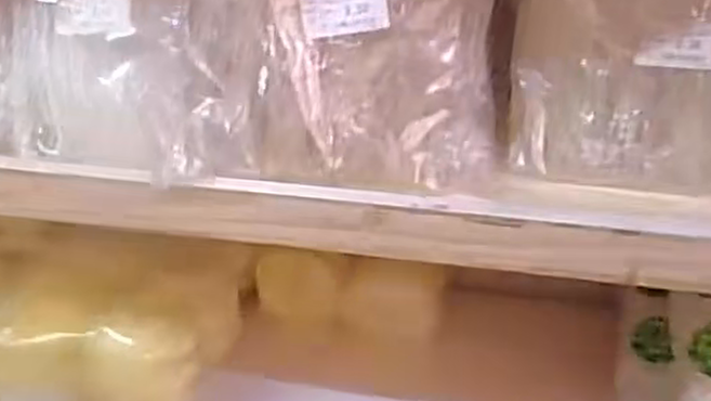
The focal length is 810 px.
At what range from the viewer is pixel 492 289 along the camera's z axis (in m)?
0.82

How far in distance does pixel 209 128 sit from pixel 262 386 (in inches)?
14.49

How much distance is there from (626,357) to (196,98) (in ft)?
1.54

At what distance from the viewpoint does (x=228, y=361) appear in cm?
84.3

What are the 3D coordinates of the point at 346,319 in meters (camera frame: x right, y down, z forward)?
(-0.009, 0.120, 0.839)

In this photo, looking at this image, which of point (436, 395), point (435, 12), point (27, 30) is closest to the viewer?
point (435, 12)

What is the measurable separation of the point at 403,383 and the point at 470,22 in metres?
0.41

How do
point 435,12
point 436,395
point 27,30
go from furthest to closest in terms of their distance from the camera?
1. point 436,395
2. point 27,30
3. point 435,12

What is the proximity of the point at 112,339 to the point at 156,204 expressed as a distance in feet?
0.64

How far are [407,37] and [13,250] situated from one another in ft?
1.64

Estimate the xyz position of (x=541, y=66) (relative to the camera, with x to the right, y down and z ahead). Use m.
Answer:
(0.133, -0.096, 0.569)

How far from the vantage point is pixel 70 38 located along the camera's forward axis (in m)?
0.58

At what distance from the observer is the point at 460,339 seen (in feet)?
2.70

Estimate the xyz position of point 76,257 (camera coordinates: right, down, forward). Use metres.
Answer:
(-0.276, 0.055, 0.808)

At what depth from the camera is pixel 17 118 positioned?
1.982 feet

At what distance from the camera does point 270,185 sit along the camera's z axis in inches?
22.01

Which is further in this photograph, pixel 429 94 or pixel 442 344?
pixel 442 344

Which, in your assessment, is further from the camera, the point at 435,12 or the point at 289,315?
the point at 289,315

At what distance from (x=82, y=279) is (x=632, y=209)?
50.5cm

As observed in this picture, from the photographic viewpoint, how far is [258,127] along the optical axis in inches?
21.83

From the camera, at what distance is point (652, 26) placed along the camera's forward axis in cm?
53.0

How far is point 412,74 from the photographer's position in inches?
21.39
